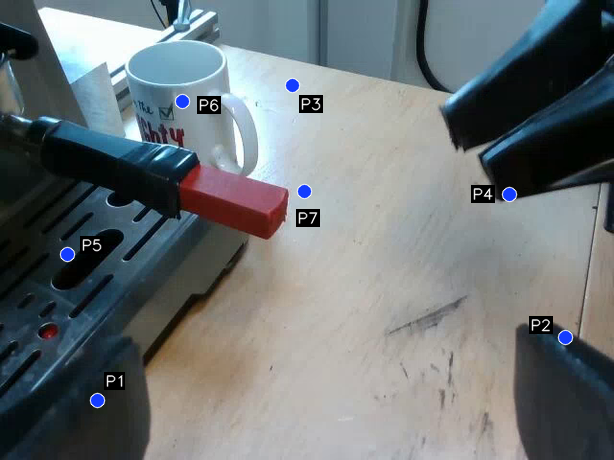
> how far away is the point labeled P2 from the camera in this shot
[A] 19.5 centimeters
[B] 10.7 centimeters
B
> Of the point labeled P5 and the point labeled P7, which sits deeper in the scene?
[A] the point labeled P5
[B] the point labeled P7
B
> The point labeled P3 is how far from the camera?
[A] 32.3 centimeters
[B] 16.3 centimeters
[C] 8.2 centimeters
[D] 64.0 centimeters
D
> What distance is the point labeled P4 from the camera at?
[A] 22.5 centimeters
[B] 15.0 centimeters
A
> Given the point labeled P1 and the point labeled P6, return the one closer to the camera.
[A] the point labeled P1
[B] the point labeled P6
A
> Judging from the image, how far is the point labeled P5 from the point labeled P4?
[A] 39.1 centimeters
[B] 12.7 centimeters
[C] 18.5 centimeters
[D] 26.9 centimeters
D
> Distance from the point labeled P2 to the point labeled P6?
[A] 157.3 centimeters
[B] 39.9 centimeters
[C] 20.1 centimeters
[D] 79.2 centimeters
B
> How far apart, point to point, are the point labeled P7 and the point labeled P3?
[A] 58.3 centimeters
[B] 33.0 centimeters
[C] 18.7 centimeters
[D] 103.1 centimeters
C
